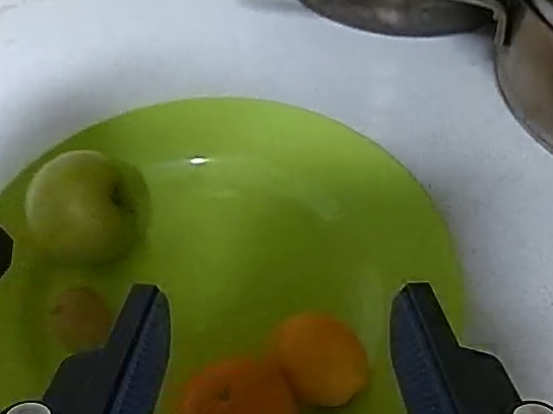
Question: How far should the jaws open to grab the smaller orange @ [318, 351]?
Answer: Approximately 2.9 cm.

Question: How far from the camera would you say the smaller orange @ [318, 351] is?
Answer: Approximately 21.1 cm.

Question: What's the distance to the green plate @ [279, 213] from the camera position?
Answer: Approximately 29.0 cm.

